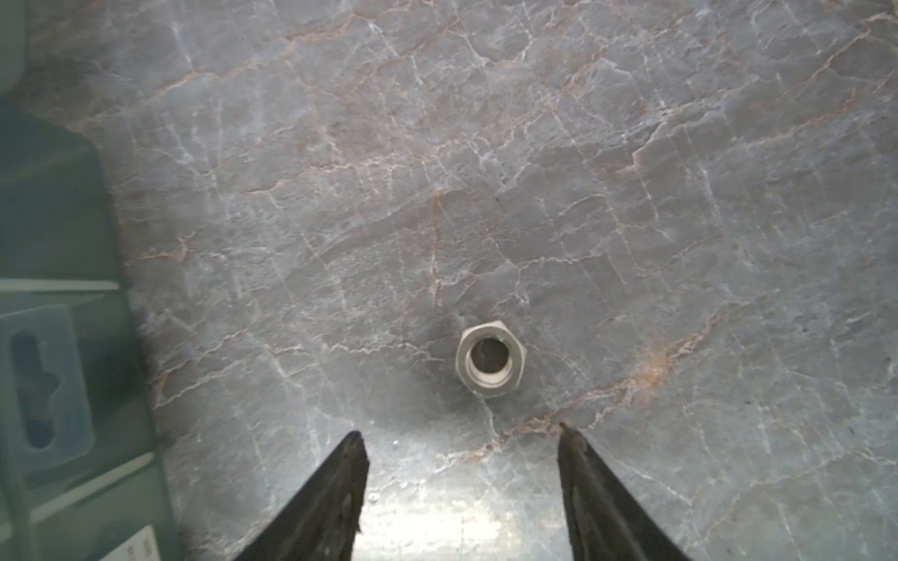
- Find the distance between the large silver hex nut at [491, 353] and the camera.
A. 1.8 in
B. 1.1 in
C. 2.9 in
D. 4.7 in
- D
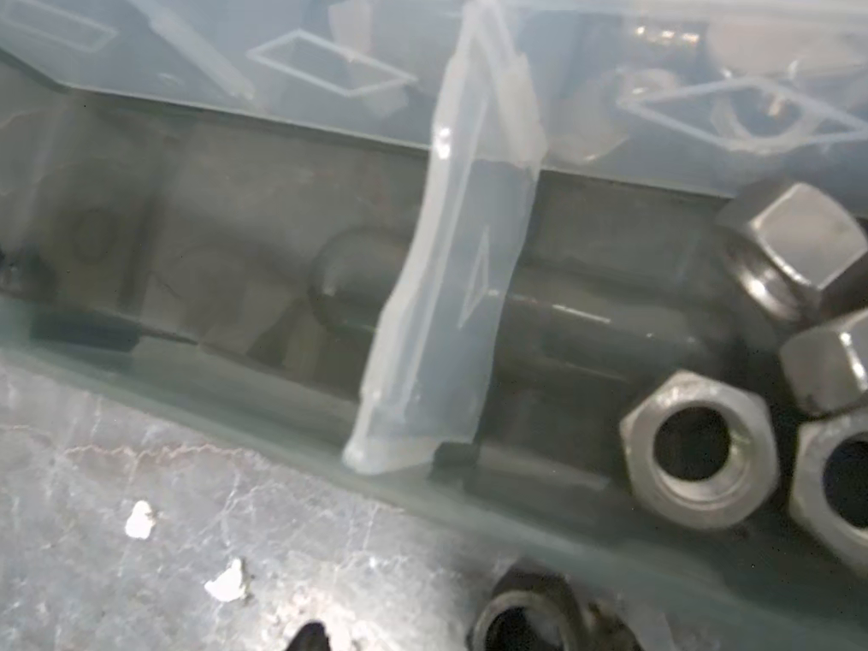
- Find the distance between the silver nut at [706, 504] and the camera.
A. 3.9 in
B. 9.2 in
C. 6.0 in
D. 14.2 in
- A
